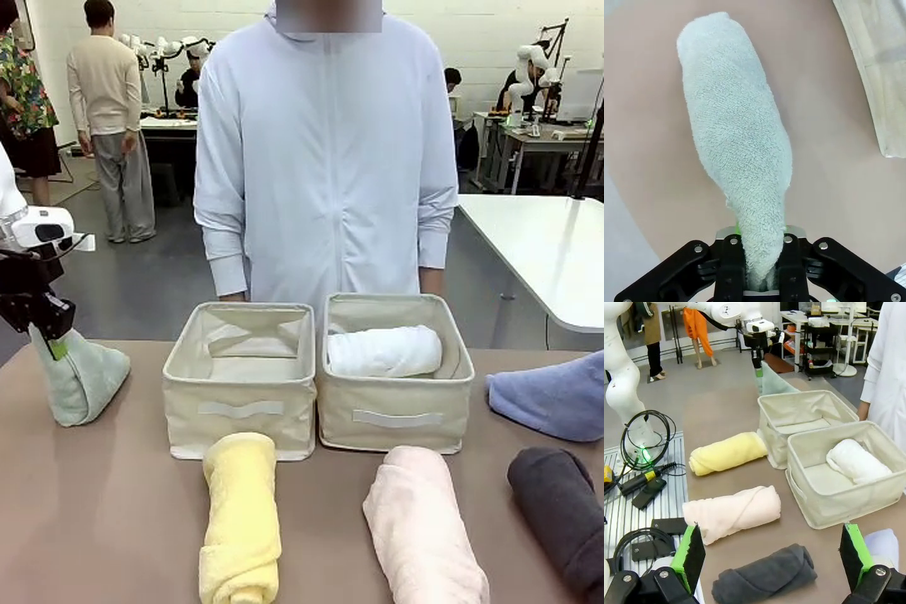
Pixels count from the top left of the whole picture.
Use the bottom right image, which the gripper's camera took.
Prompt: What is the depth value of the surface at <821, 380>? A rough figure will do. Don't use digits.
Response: three hundred thirteen centimetres

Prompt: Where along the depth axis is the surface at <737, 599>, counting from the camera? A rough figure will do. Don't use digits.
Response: forty-three centimetres

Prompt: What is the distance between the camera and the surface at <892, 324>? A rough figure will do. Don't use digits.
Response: sixty centimetres

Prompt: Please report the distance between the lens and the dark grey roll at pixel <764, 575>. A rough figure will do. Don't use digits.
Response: forty-six centimetres

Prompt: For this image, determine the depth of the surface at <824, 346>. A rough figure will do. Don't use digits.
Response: two hundred ninety-six centimetres

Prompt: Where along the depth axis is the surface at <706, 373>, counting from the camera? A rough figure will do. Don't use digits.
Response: three hundred forty-seven centimetres

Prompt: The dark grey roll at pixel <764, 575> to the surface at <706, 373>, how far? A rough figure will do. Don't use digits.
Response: three hundred thirty-eight centimetres

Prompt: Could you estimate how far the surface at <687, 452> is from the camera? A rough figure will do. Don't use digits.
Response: eighty-five centimetres

